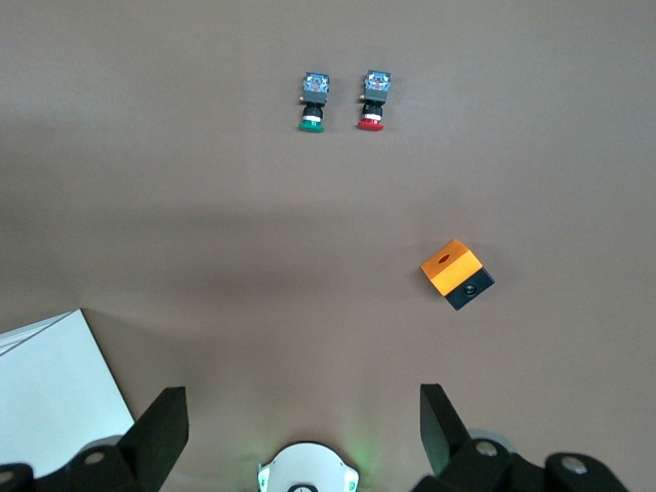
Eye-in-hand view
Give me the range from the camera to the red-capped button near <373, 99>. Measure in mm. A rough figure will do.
570 mm
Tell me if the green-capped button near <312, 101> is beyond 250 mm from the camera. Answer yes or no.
yes
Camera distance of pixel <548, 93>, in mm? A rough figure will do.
584 mm
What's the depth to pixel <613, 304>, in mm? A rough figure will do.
661 mm
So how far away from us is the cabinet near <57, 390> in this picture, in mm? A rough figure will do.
582 mm
